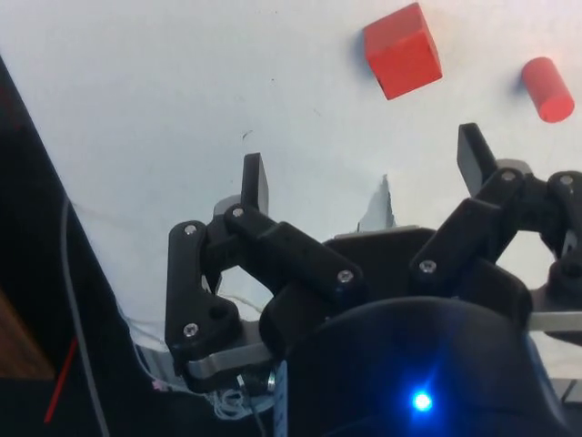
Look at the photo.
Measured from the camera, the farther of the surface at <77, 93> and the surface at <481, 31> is the surface at <77, 93>.
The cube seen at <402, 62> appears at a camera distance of 45 centimetres.
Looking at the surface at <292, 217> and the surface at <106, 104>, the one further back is the surface at <292, 217>.
